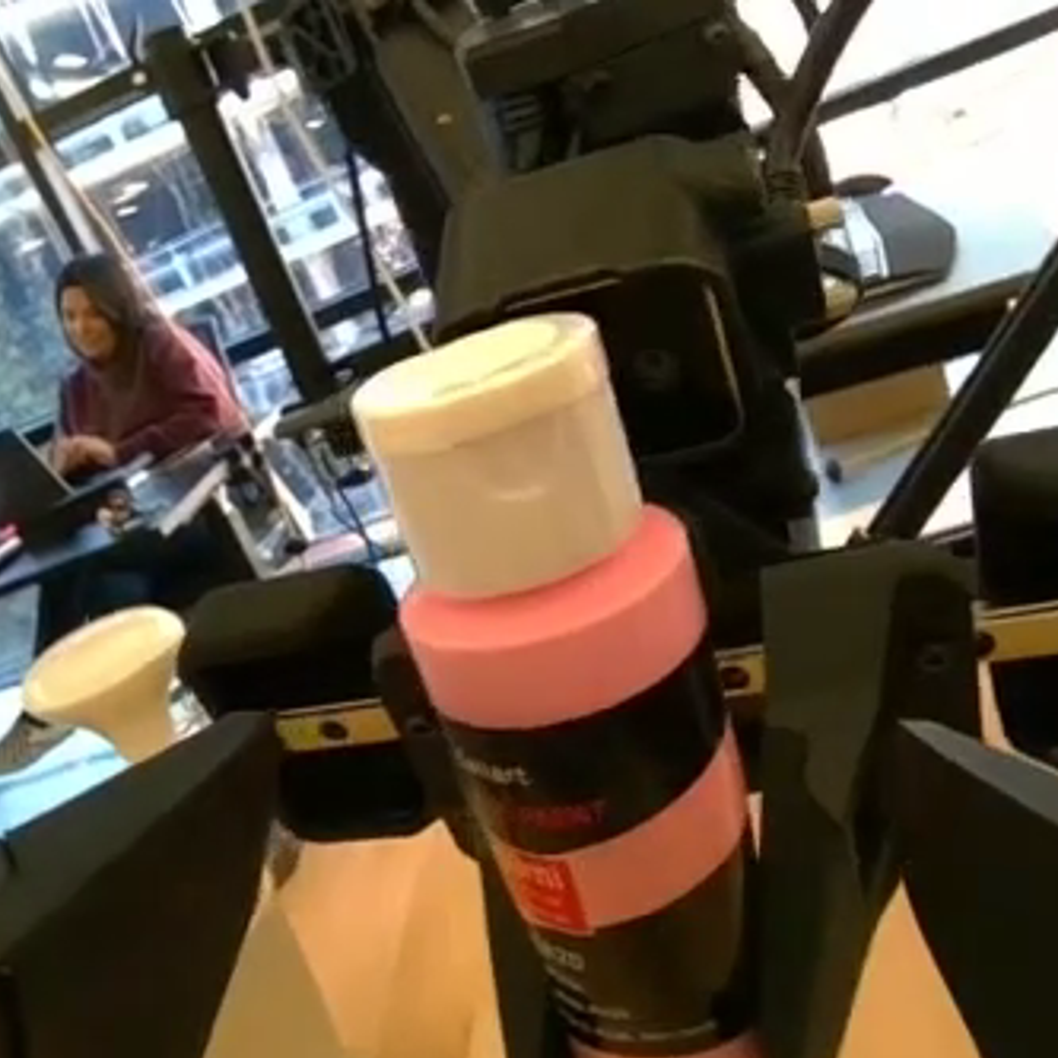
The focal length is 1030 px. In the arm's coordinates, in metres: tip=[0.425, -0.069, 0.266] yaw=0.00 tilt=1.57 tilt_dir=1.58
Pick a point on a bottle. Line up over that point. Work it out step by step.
Bottle: at (567, 732)
Spot straight below the gripper: (575, 761)
Error right in the picture ~ -0.001 m
Error up in the picture ~ 0.004 m
Picture right, in the arm's axes = (cos(yaw), sin(yaw)) = (cos(0.00), sin(0.00)) = (1.000, 0.000)
Picture up, in the arm's axes = (-sin(yaw), cos(yaw)) = (0.000, 1.000)
Move = error right * picture right + error up * picture up = -0.001 * (1.000, 0.000) + 0.004 * (0.000, 1.000) = (-0.001, 0.004) m
Target = tip + move = (0.425, -0.069) + (-0.001, 0.004) = (0.424, -0.065) m
Length of the move = sqrt((-0.001)**2 + 0.004**2) = 0.004 m
Lined up before moving (within 0.02 m)? 0.004 < 0.02, so yes
